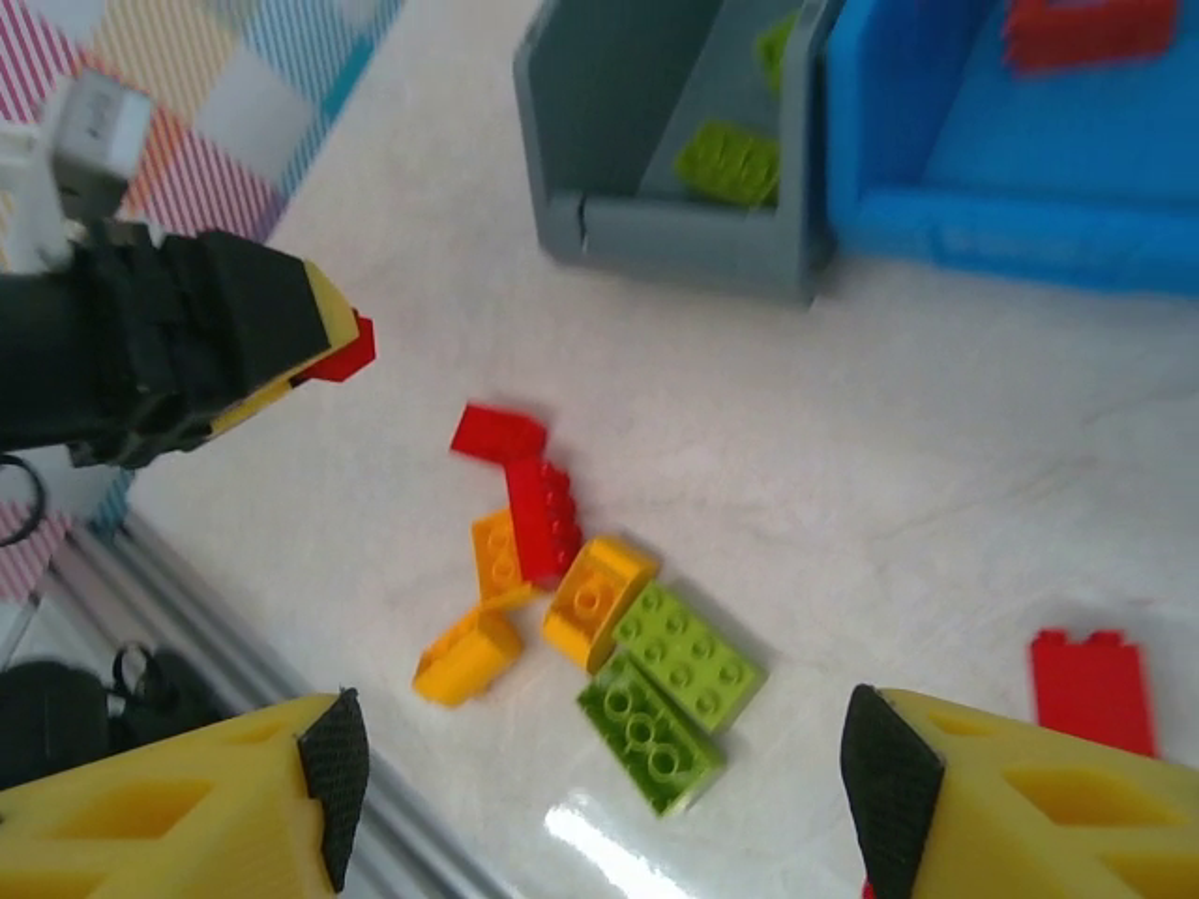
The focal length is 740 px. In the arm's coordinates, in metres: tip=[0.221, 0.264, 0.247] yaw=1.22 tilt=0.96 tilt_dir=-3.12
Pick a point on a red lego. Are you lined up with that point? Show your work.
Red lego: pixel (1093, 693)
Going straight down, the gripper lands at: (883, 752)
Gap right in the image ~ 0.071 m
Gap up in the image ~ 0.015 m
Image right, in the arm's axes = (cos(yaw), sin(yaw)) = (cos(1.22), sin(1.22)) = (0.344, 0.939)
Image up, in the arm's axes = (-sin(yaw), cos(yaw)) = (-0.939, 0.344)
Move = gap right * image right + gap up * image up = 0.071 * (0.344, 0.939) + 0.015 * (-0.939, 0.344) = (0.010, 0.072) m
New position = tip + move = (0.221, 0.264) + (0.010, 0.072) = (0.231, 0.336) m
Length of the move = sqrt(0.010**2 + 0.072**2) = 0.073 m
Lined up (within 0.02 m)? 0.073 >= 0.02, so no
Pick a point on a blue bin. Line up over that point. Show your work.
Blue bin: pixel (967, 163)
Going straight down, the gripper lands at: (883, 752)
Gap right in the image ~ 0.078 m
Gap up in the image ~ 0.253 m
Image right, in the arm's axes = (cos(yaw), sin(yaw)) = (cos(1.22), sin(1.22)) = (0.344, 0.939)
Image up, in the arm's axes = (-sin(yaw), cos(yaw)) = (-0.939, 0.344)
Move = gap right * image right + gap up * image up = 0.078 * (0.344, 0.939) + 0.253 * (-0.939, 0.344) = (-0.211, 0.160) m
New position = tip + move = (0.221, 0.264) + (-0.211, 0.160) = (0.010, 0.424) m
Length of the move = sqrt((-0.211)**2 + 0.160**2) = 0.265 m
Already lined up (within 0.02 m)? 0.265 >= 0.02, so no
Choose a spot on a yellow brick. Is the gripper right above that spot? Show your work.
Yellow brick: pixel (609, 572)
Going straight down, the gripper lands at: (883, 752)
Gap right in the image ~ -0.108 m
Gap up in the image ~ 0.081 m
Image right, in the arm's axes = (cos(yaw), sin(yaw)) = (cos(1.22), sin(1.22)) = (0.344, 0.939)
Image up, in the arm's axes = (-sin(yaw), cos(yaw)) = (-0.939, 0.344)
Move = gap right * image right + gap up * image up = -0.108 * (0.344, 0.939) + 0.081 * (-0.939, 0.344) = (-0.113, -0.074) m
New position = tip + move = (0.221, 0.264) + (-0.113, -0.074) = (0.108, 0.190) m
Length of the move = sqrt((-0.113)**2 + (-0.074)**2) = 0.135 m
Lined up (within 0.02 m)? 0.135 >= 0.02, so no
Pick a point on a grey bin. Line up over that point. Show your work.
Grey bin: pixel (622, 79)
Going straight down, the gripper lands at: (883, 752)
Gap right in the image ~ -0.074 m
Gap up in the image ~ 0.341 m
Image right, in the arm's axes = (cos(yaw), sin(yaw)) = (cos(1.22), sin(1.22)) = (0.344, 0.939)
Image up, in the arm's axes = (-sin(yaw), cos(yaw)) = (-0.939, 0.344)
Move = gap right * image right + gap up * image up = -0.074 * (0.344, 0.939) + 0.341 * (-0.939, 0.344) = (-0.346, 0.048) m
New position = tip + move = (0.221, 0.264) + (-0.346, 0.048) = (-0.125, 0.312) m
Length of the move = sqrt((-0.346)**2 + 0.048**2) = 0.349 m
Already lined up (within 0.02 m)? 0.349 >= 0.02, so no
